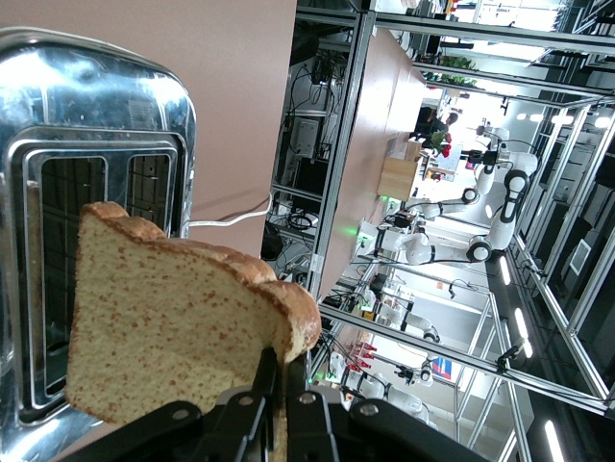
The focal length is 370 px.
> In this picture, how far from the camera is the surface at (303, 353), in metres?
Roughly 0.148m from the viewpoint.
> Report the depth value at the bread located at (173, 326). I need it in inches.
Approximately 6.5in.
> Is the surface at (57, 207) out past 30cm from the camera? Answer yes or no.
No.
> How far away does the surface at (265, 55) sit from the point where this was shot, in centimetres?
Around 66.4cm.
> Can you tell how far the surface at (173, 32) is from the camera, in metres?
The camera is 0.455m from the surface at (173, 32).
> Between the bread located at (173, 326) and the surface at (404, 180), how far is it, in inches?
It's about 93.0in.
